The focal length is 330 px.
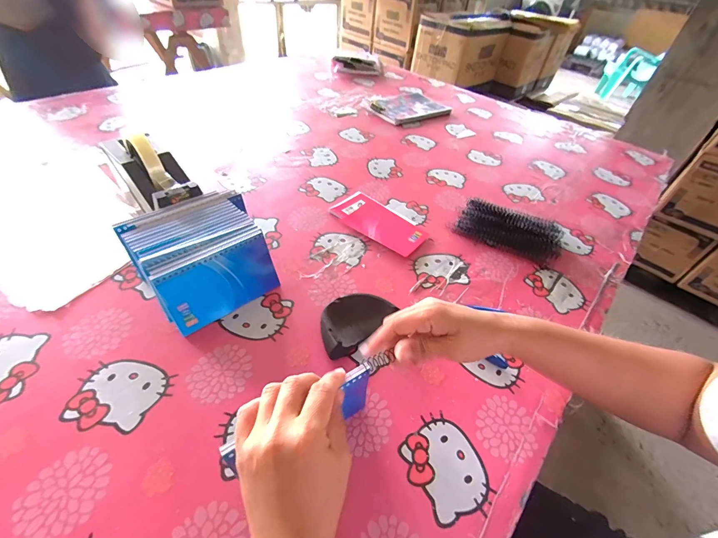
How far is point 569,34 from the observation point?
2.108 metres

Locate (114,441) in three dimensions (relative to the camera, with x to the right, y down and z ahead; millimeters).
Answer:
(-228, 160, 305)

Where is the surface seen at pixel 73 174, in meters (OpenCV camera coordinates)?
(-0.503, -0.167, 0.578)

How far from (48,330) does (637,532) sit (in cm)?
161.6

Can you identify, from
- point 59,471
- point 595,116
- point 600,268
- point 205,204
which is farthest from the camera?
point 595,116

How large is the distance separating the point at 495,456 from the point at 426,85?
1127mm

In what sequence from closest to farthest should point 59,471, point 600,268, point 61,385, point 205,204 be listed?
point 59,471
point 61,385
point 205,204
point 600,268

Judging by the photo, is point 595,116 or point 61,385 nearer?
point 61,385

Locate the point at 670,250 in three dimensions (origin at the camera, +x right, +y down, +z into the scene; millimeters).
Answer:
(1498, -91, 1577)

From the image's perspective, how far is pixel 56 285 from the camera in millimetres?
416

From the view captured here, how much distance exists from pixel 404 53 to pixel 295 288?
2.184 meters

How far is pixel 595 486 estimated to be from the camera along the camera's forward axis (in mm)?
1134

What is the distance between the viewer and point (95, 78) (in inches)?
52.01

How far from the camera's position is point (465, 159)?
759 millimetres

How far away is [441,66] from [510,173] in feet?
4.916

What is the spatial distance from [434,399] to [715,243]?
6.082 ft

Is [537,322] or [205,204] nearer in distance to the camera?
[537,322]

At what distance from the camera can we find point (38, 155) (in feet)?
2.030

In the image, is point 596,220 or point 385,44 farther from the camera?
point 385,44

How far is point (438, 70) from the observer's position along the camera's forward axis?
6.274 ft

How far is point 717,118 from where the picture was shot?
4.568 ft

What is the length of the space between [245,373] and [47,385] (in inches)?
7.66

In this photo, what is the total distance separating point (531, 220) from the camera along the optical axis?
0.548m
